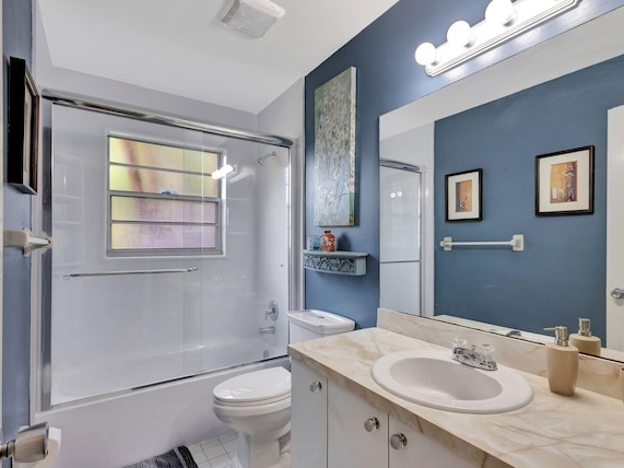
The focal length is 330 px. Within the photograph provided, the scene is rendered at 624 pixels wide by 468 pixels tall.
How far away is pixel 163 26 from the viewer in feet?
6.09

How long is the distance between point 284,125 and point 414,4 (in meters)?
1.33

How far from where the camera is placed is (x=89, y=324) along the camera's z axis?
233cm

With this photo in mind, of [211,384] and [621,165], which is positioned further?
[211,384]

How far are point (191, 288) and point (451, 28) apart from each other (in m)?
2.37

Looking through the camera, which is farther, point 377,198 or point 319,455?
point 377,198

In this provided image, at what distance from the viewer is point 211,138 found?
8.24 feet

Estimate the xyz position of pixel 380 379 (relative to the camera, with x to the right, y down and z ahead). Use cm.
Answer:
(20, 43, 96)

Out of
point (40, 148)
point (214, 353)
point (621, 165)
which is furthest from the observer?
point (214, 353)

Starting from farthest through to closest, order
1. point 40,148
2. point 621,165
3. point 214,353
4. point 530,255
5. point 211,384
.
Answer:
point 214,353, point 211,384, point 40,148, point 530,255, point 621,165

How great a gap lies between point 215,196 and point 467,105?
203 cm

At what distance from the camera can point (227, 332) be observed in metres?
2.71

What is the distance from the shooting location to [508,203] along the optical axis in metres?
1.15

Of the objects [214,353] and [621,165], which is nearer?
[621,165]

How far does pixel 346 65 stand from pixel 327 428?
1.89 m

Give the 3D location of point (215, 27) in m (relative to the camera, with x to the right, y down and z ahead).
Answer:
(-0.54, -1.15, 1.85)

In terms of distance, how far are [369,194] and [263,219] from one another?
1198 mm

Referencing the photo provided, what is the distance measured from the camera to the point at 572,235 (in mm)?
995

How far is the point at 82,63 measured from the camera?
225 cm

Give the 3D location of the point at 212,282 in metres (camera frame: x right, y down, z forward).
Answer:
(-0.81, 0.40, 2.70)

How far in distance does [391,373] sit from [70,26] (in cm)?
240

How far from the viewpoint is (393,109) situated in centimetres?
164

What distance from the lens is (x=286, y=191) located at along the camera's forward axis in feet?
8.33
